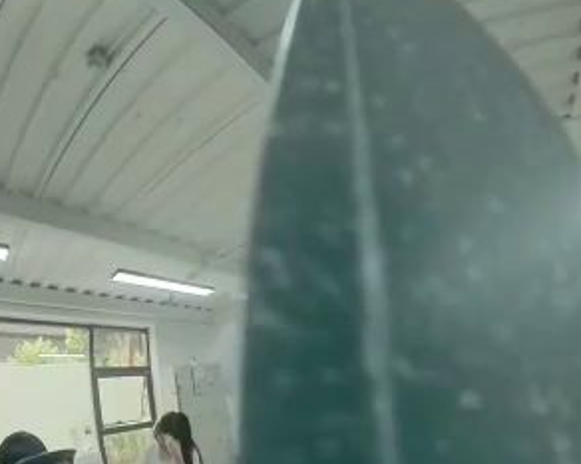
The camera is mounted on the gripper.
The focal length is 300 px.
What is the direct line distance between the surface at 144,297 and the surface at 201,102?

I get 352.9 centimeters.

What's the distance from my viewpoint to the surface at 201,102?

198.3 centimeters.

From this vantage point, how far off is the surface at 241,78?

The camera is 186.7 centimeters from the surface at 241,78.

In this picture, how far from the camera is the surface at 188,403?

Approximately 396.2 centimeters.

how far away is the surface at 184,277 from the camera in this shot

Somewhere near 406.6 centimeters.

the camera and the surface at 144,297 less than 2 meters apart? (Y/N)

N

